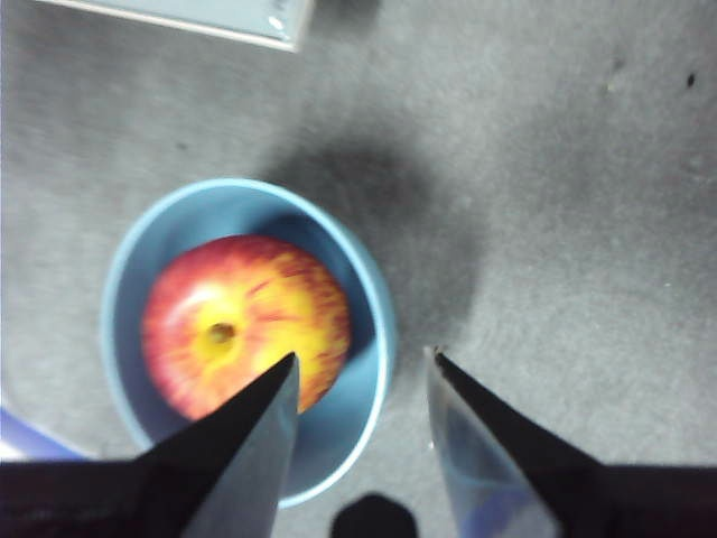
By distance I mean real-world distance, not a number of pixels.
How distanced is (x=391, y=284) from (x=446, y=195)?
45 millimetres

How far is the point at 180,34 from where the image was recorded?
0.249 metres

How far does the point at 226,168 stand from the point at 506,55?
0.447 feet

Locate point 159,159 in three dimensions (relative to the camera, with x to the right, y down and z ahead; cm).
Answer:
(-10.6, -5.5, 25.9)

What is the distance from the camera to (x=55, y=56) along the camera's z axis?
0.280 m

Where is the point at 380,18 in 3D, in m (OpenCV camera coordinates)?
(0.005, -0.105, 0.214)

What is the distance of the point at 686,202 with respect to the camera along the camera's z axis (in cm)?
18.0

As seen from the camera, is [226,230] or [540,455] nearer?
[540,455]

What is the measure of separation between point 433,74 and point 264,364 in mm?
133

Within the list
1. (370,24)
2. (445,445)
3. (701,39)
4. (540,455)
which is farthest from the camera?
(370,24)

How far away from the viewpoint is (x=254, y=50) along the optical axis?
0.774 feet

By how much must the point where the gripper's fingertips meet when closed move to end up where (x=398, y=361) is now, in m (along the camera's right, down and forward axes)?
(0.014, 0.016, 0.091)

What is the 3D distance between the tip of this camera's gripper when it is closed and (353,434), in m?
0.061

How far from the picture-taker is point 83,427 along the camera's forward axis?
0.971ft

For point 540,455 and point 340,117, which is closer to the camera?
point 540,455

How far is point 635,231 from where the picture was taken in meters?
0.186

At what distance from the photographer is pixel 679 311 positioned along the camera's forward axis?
0.602 ft

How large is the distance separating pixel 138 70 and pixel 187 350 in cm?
16.2

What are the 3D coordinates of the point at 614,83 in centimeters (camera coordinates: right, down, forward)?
(9.0, -6.7, 18.5)

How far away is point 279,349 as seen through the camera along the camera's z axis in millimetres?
171

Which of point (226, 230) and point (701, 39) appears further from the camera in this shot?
point (226, 230)

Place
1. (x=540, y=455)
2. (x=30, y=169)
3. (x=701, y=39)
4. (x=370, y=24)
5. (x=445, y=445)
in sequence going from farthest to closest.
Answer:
1. (x=30, y=169)
2. (x=370, y=24)
3. (x=701, y=39)
4. (x=445, y=445)
5. (x=540, y=455)

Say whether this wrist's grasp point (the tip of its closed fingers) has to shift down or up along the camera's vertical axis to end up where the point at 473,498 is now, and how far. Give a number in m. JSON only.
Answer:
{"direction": "down", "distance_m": 0.018}

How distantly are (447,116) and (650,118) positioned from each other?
0.073m

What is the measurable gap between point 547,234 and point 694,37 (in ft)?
0.272

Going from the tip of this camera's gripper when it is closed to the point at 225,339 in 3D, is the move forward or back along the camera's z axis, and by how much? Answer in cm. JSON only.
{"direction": "forward", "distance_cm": 4.6}

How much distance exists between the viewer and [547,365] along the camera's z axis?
0.659 ft
